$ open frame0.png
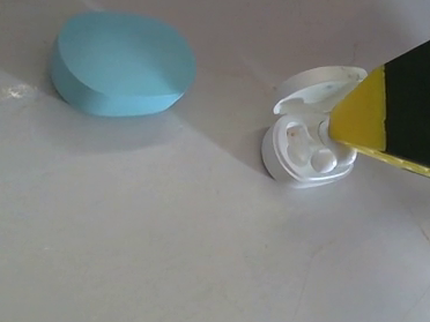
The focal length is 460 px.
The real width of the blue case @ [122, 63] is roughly 6.1 cm.
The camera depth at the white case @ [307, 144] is 24.4 cm.
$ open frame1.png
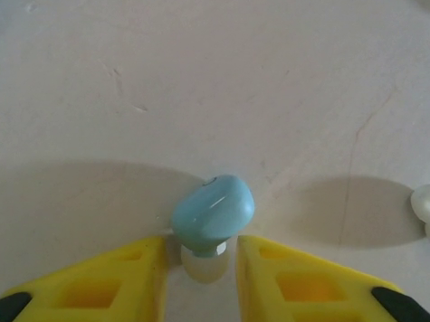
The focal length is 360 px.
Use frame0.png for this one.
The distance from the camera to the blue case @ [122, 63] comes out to 18.4 cm.
